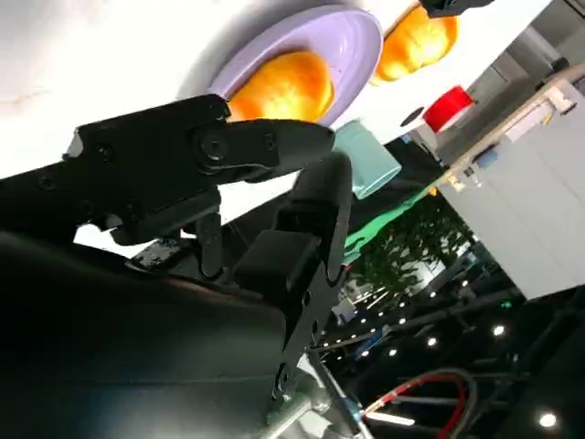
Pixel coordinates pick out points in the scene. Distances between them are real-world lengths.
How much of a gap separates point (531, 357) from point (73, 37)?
179.82 inches

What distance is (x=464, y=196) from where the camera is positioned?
2399 millimetres

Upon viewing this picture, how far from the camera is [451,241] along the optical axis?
4098 mm

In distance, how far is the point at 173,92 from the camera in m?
0.245

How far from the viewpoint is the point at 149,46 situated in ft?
0.656

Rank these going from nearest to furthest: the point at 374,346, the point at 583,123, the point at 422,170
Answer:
the point at 422,170
the point at 583,123
the point at 374,346

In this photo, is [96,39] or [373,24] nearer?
[96,39]

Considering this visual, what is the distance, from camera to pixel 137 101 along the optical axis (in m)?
0.233

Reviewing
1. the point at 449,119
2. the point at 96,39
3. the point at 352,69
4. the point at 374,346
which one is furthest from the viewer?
the point at 374,346

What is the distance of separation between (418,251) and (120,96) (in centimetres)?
433.8

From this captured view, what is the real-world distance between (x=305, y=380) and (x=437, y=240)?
3176 mm

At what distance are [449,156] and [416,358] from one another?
3769 millimetres

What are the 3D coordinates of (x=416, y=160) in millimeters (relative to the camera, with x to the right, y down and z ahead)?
(373, -189, 1078)

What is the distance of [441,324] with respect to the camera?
478.9 centimetres

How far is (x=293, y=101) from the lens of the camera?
275 millimetres

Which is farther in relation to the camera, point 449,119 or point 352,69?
point 449,119

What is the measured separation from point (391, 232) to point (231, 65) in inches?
167.43

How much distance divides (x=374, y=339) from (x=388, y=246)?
1519mm

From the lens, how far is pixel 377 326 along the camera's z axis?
5.050 metres

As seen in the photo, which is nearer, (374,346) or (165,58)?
(165,58)

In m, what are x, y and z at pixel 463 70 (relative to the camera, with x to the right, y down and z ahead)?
(0.313, -0.278, 0.649)

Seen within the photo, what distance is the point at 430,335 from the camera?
4.823 m

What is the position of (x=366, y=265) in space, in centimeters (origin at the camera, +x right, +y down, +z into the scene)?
(94.1, 54.1, 454.1)
